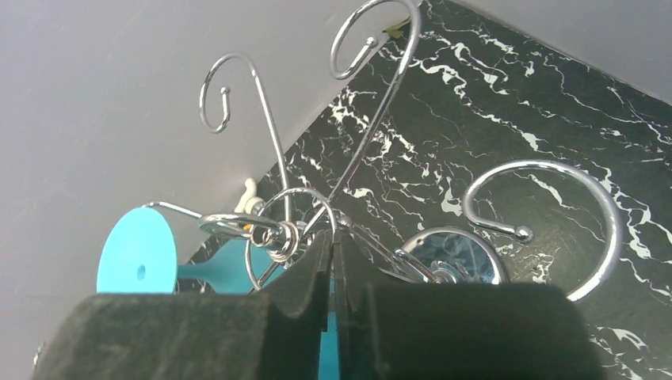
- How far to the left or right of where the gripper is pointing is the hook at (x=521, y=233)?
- It's 22.7 centimetres to the right.
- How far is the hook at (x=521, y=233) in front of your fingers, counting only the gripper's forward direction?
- 13.7 centimetres along the approach axis.
